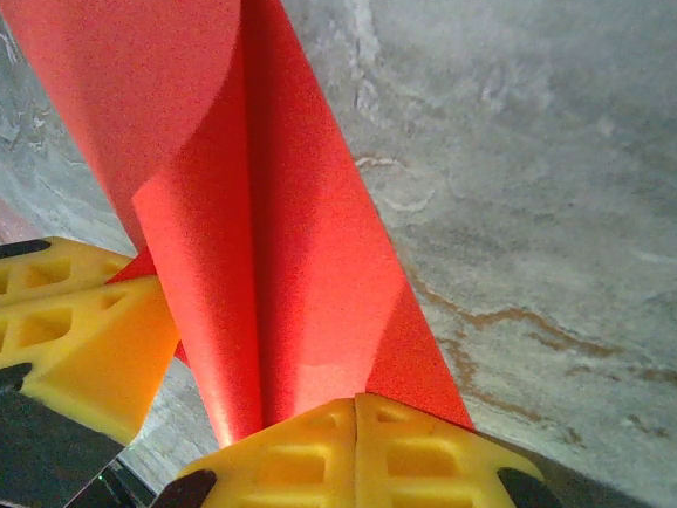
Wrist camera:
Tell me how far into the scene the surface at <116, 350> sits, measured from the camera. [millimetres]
That's 109 millimetres.
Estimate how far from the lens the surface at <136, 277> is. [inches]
It's roughly 4.6 inches from the lens.
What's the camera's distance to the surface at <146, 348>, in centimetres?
Somewhere near 11.5 centimetres.
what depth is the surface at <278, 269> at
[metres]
Close to 0.090 metres.
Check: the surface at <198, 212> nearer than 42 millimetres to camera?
No
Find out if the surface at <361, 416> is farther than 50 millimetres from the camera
Yes
